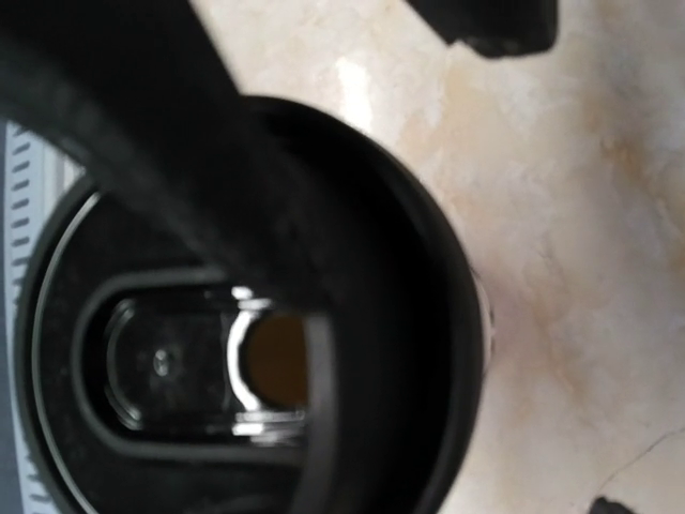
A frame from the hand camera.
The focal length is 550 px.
<question>In this picture, how far from the camera is point <84, 378>?</question>
<answer>8.1cm</answer>
<question>In this picture, how far from the camera is the lid at <407, 321>?</question>
<answer>7.1cm</answer>
<question>In this picture, how far from the camera is point <91, 285>?</question>
<answer>8.2cm</answer>
